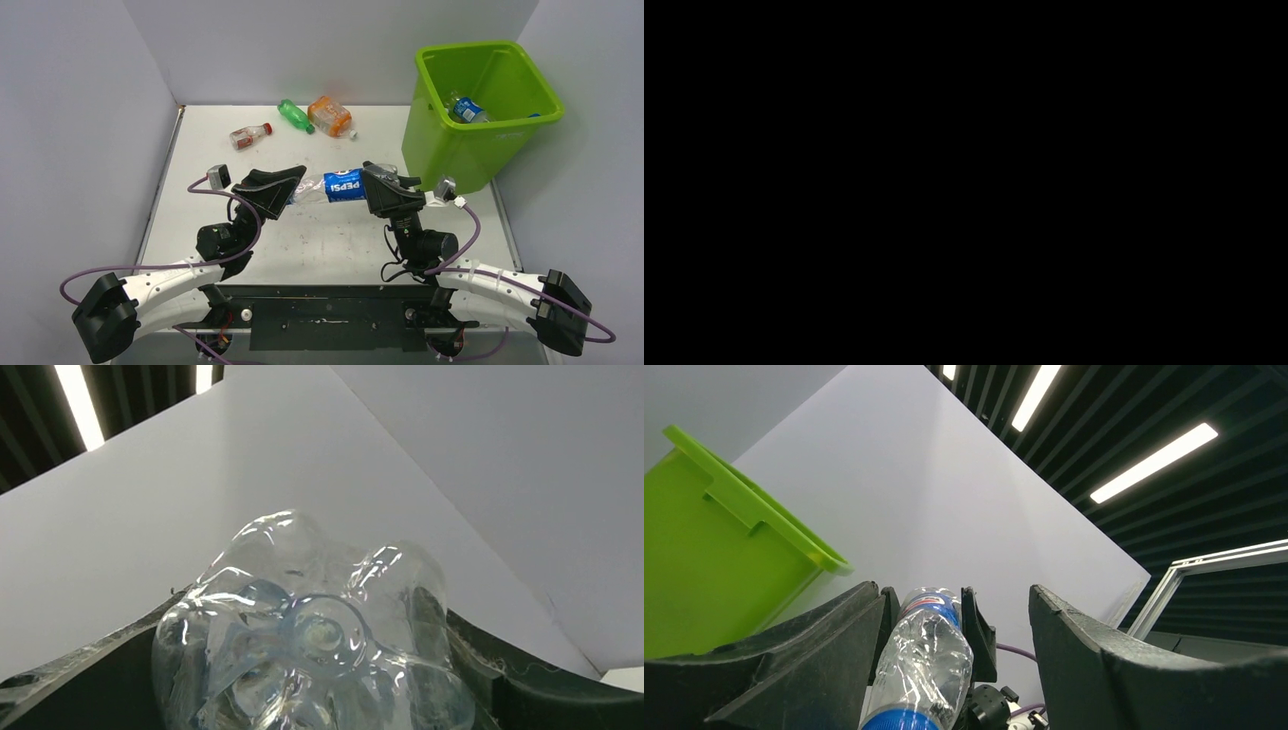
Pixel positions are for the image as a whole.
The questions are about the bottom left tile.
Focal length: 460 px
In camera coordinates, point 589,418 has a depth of 64.6 cm.
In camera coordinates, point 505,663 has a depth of 8.4 cm.
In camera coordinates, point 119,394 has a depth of 233.7 cm.
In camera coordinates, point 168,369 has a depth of 236.6 cm.
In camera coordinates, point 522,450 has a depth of 76.2 cm.
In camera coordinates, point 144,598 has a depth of 76.1 cm.
